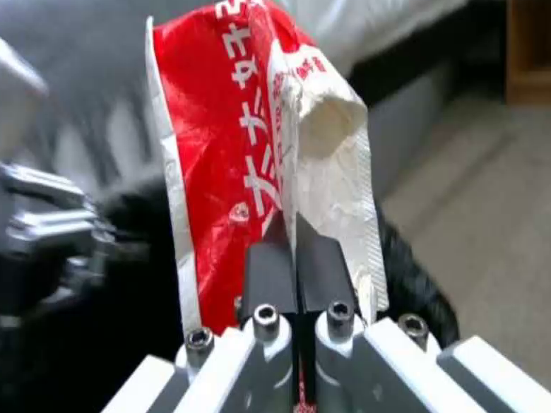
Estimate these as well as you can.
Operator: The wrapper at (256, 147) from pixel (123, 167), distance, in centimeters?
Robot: Close to 42.6 centimeters.
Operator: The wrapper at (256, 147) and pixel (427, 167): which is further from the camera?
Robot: It's pixel (427, 167).
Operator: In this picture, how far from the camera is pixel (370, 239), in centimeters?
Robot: Pixel (370, 239) sits about 14.1 centimeters away.
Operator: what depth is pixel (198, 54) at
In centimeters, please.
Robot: Looks like 15.2 centimeters.
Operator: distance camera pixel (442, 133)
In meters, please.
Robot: It's roughly 1.209 meters from the lens.
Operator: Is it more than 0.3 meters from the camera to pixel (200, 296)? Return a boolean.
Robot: false
